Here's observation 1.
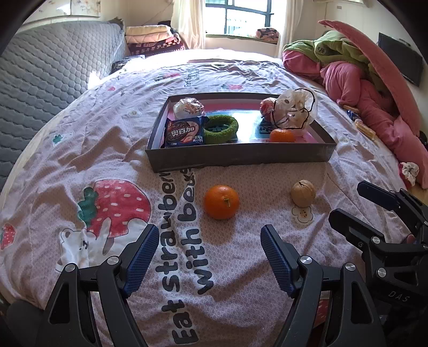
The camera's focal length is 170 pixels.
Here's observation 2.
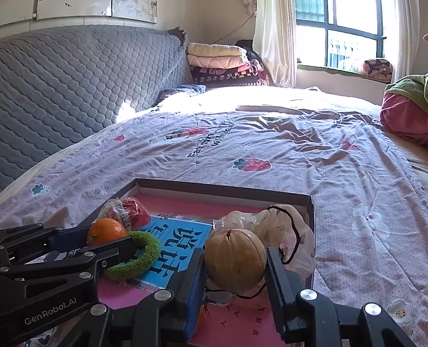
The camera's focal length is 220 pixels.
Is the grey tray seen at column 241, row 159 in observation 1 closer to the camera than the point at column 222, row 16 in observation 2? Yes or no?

Yes

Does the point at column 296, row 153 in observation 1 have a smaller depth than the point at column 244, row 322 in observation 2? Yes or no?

No

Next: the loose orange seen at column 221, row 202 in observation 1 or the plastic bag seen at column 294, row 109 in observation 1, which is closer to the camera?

The loose orange

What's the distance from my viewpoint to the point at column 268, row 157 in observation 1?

~22.6cm

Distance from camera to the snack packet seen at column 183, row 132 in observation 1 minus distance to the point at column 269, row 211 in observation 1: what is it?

~3.8cm

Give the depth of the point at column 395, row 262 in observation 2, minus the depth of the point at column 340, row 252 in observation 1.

4.3cm

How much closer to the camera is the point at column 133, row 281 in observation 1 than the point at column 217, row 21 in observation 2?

220.8cm

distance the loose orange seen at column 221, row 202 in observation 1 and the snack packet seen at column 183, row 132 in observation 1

~11.9cm

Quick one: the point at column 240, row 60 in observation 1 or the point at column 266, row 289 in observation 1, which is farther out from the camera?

The point at column 240, row 60 in observation 1

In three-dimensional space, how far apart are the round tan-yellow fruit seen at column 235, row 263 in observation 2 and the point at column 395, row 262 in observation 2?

~23.6cm

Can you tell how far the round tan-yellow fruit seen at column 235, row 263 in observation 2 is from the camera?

~9.6cm

